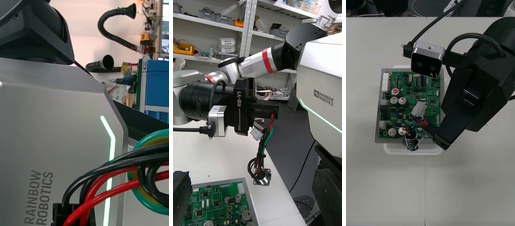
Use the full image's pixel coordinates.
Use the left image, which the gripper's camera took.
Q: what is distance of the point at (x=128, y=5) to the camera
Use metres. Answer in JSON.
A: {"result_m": 3.44}
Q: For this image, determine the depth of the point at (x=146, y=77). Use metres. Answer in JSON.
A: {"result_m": 2.61}
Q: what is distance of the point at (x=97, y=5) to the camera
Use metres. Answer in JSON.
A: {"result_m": 3.49}
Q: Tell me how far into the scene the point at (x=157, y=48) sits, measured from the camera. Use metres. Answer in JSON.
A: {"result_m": 2.80}
